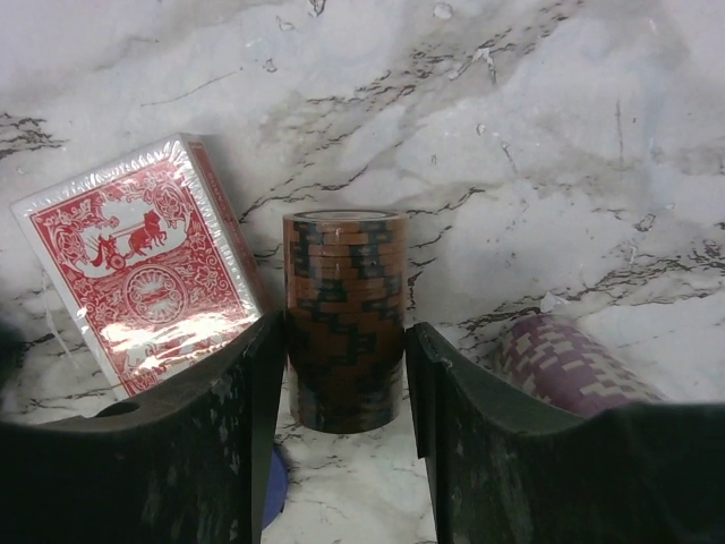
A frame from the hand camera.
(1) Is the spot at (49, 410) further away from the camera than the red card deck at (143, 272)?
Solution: yep
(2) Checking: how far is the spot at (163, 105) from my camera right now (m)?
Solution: I'd say 0.154 metres.
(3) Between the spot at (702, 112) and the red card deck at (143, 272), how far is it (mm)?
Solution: Roughly 198 millimetres.
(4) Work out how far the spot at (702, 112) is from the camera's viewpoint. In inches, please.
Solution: About 5.9 inches.
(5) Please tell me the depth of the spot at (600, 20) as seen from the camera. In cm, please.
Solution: Estimated at 14.4 centimetres.
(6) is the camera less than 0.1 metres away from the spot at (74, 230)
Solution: nope
